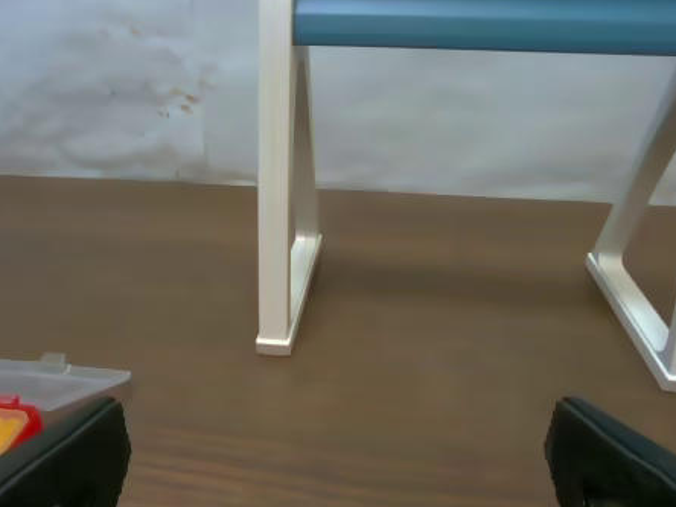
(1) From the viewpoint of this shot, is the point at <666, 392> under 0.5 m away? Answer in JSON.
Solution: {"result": true}
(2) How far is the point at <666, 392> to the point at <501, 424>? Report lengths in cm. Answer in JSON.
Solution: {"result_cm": 12.3}
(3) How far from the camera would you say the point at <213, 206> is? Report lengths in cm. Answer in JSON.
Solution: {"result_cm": 59.0}
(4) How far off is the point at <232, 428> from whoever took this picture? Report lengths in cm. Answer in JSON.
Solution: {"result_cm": 31.0}
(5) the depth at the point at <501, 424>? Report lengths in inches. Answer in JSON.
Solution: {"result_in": 12.4}
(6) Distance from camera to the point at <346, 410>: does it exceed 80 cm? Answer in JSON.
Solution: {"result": false}
